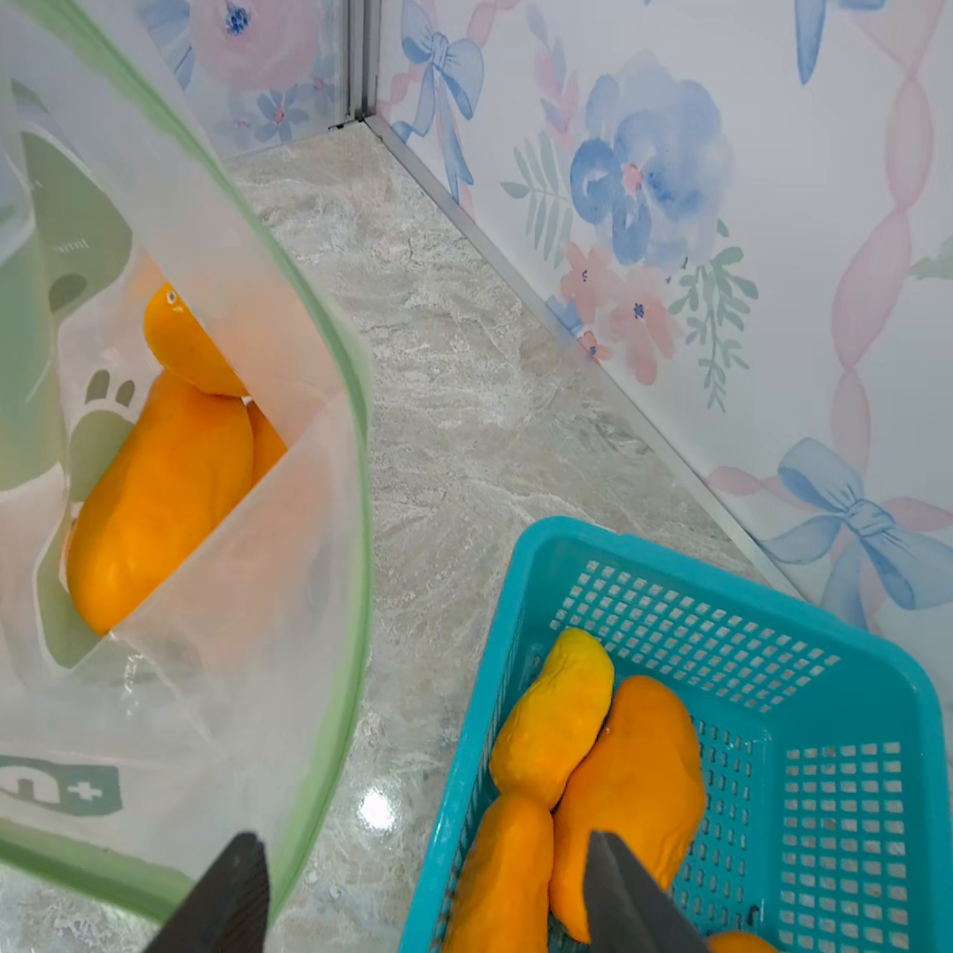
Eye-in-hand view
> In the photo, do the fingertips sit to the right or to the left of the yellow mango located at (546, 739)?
left
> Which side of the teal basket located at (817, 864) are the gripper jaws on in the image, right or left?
left
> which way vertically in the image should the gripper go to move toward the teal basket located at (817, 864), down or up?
down
